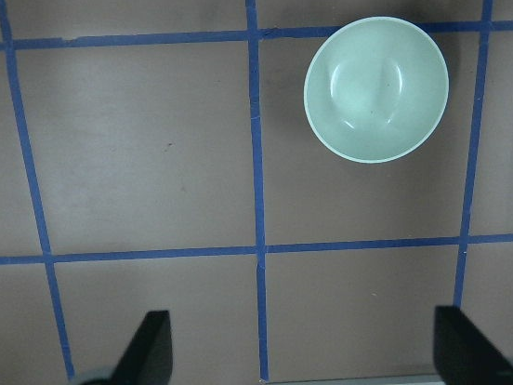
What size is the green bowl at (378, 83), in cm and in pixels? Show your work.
Physical size ≈ 13.5 cm
Opposite edges: (376, 17), (376, 162)
Apparent size = 162 - 17 = 145 px
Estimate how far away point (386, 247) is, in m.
0.51
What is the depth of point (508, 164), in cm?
48.4
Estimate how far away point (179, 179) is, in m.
0.48
